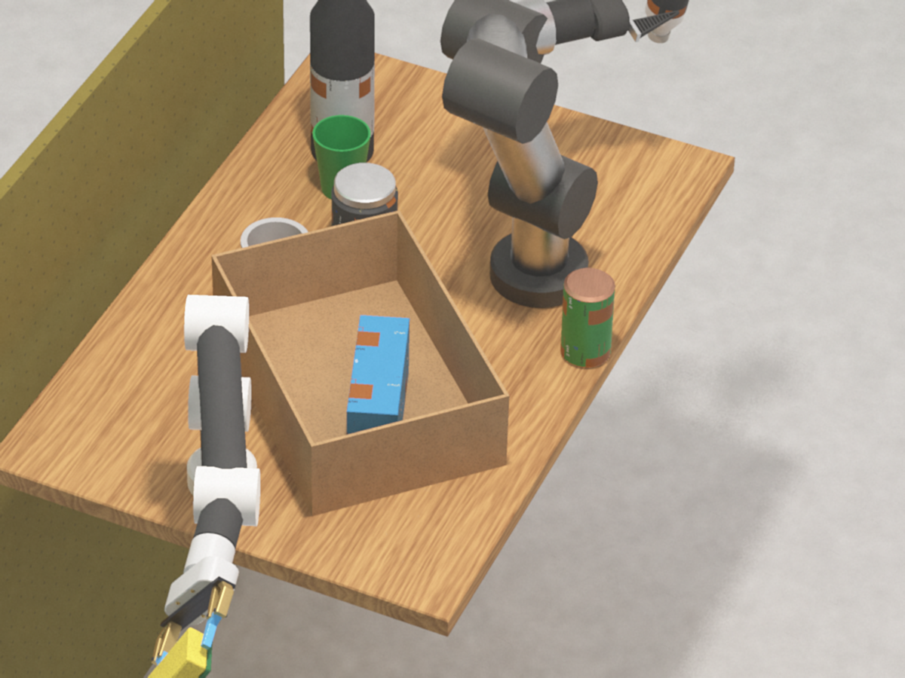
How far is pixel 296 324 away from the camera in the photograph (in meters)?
4.585

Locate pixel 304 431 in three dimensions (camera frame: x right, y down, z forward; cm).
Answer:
(-18.1, 11.3, 426.5)

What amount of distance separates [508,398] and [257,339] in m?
0.329

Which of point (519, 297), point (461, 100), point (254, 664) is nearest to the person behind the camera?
point (461, 100)

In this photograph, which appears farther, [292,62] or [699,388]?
[292,62]

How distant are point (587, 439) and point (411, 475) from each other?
1.428 metres

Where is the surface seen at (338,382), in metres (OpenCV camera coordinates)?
(-0.147, 0.056, 4.503)

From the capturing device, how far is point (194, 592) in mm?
3919

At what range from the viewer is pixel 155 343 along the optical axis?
455.6cm

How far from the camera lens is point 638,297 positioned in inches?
182.79

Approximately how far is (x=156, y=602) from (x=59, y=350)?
2.418ft

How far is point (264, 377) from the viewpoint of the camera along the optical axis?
439.0 centimetres

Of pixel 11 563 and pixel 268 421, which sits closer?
pixel 268 421

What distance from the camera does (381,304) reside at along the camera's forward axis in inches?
181.76

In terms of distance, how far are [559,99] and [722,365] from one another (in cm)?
76.4

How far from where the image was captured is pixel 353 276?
15.155ft

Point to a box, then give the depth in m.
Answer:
[378, 373], 4.379 m

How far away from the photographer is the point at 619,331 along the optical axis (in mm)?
4591
